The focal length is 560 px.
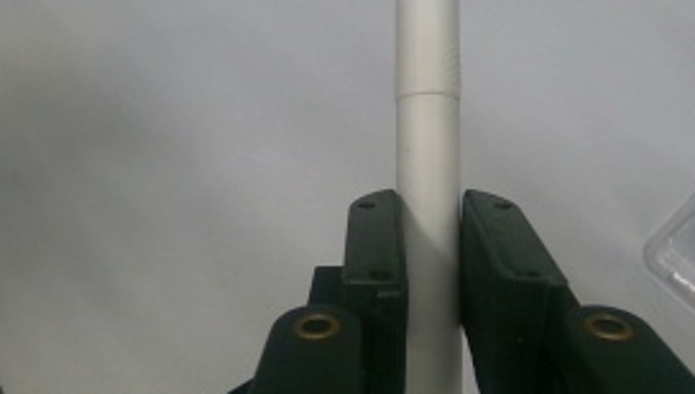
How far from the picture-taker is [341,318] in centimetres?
6.7

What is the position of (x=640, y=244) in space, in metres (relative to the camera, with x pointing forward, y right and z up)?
(0.196, 0.106, -0.017)

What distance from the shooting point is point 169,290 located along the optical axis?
0.216m

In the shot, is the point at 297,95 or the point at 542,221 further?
the point at 297,95

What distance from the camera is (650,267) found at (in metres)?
0.191

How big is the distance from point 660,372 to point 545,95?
7.33 inches

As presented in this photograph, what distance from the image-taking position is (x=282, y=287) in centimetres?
21.0

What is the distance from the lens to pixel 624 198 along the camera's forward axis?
20.4 cm

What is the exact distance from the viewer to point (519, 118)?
0.225 m

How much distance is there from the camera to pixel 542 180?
0.212 meters

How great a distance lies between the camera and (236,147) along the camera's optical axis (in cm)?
24.0

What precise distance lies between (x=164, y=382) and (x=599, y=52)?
0.716 feet

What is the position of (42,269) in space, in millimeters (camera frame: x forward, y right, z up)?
(228, -124, -30)

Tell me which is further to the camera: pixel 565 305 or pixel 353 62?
pixel 353 62

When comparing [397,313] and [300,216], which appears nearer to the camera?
[397,313]

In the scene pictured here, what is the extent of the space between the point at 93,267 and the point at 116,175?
0.135 feet

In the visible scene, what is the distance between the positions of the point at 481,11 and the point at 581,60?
50 millimetres

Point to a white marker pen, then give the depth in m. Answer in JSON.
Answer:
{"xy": [430, 139], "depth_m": 0.091}
